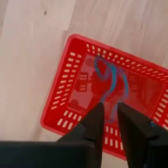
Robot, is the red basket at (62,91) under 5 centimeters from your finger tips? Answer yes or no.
No.
